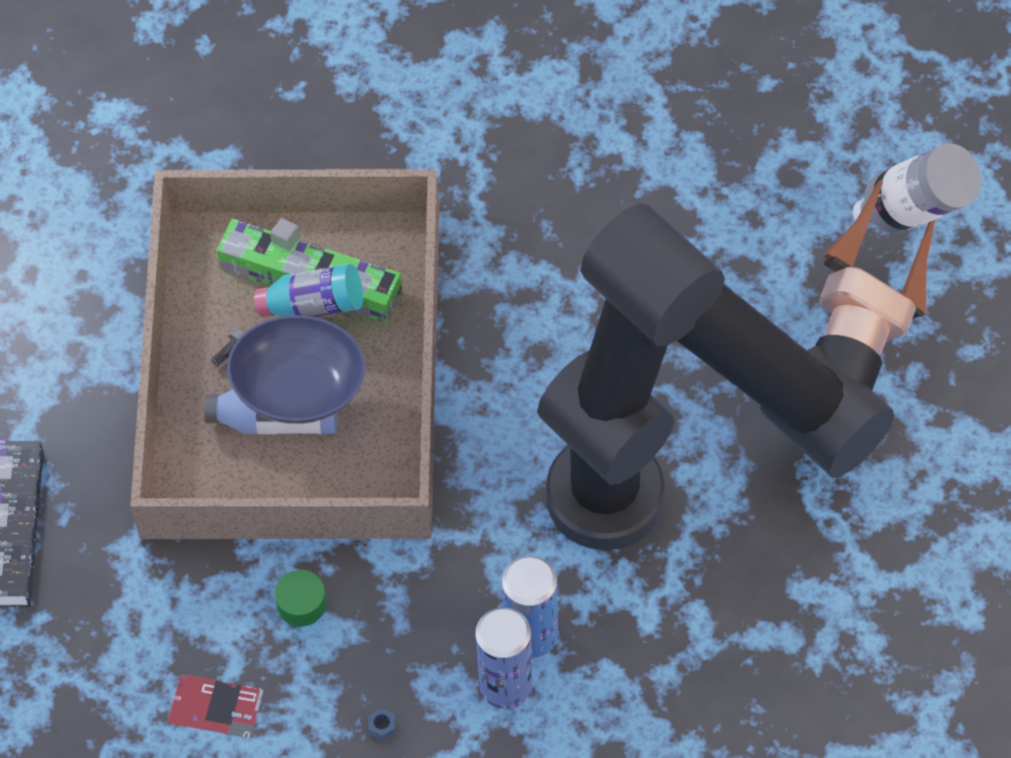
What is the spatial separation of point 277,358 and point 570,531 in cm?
35.5

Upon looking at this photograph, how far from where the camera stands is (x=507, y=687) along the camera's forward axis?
10.716 ft

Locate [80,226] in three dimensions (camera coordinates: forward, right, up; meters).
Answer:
(3.602, -0.460, 0.165)

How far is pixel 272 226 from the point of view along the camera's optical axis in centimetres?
359.2

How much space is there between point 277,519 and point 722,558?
45.3 cm

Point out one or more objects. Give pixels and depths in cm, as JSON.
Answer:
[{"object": "bottle", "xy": [312, 293], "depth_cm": 346.5}, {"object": "cylinder", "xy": [300, 598], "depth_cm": 335.0}]

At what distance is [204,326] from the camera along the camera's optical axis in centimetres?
353.5

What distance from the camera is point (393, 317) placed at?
353.4 centimetres

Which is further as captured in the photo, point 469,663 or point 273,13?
point 273,13

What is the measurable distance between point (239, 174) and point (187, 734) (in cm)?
61.6

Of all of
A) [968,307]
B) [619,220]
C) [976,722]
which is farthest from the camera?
[968,307]

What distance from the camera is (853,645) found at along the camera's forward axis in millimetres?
3342

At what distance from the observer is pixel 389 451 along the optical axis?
3457mm

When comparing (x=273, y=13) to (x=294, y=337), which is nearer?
(x=294, y=337)

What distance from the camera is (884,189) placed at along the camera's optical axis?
3443mm

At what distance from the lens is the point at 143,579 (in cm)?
339.6

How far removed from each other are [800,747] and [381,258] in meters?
0.71

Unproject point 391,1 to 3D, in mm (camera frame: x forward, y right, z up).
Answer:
(3735, -128, 423)
